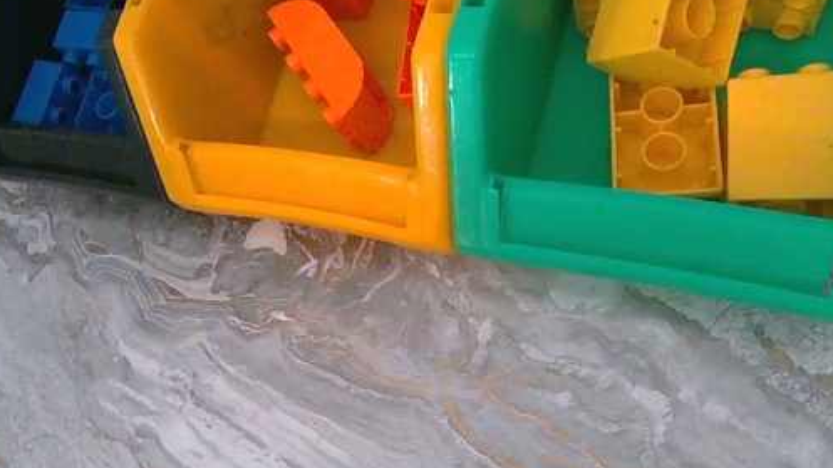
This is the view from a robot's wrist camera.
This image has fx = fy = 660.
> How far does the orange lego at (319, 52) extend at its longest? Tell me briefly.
The span of the orange lego at (319, 52) along its longest direction is 6.8 cm.
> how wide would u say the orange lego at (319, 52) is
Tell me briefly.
To fit around the orange lego at (319, 52), the fingers should spread 2.3 cm.
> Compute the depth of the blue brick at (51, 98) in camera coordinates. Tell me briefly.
In camera coordinates, the blue brick at (51, 98) has a depth of 29.7 cm.
